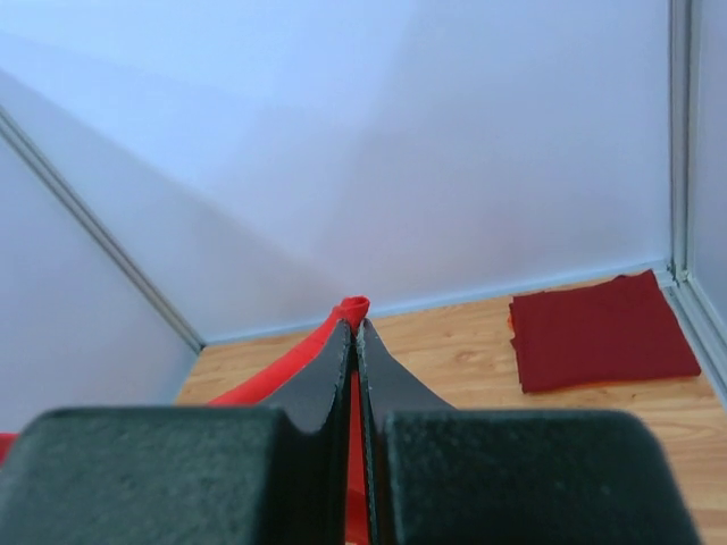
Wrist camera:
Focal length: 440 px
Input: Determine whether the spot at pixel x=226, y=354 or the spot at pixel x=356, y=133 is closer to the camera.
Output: The spot at pixel x=356, y=133.
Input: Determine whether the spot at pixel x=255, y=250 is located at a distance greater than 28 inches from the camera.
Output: Yes.
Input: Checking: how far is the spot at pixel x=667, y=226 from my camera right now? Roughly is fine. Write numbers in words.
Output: Thirty-two inches.
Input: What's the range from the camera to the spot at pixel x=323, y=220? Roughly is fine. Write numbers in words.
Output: Thirty-seven inches.
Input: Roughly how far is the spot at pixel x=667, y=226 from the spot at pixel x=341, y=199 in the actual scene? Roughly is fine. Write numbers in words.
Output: Twenty-four inches.
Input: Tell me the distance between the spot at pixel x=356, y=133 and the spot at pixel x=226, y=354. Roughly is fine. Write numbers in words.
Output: Twenty-eight inches.
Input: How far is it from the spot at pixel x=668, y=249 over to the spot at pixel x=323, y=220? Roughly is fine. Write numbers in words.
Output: Twenty-seven inches.
